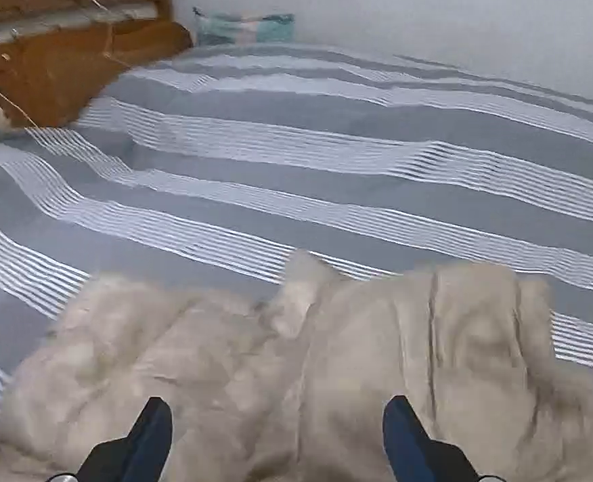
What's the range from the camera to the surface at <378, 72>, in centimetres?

91.9 cm

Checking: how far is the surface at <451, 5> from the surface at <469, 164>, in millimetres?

880 mm

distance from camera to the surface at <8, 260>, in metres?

0.489 m

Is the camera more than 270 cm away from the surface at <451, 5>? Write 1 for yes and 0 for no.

0

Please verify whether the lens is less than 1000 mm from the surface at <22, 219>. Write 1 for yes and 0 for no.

1

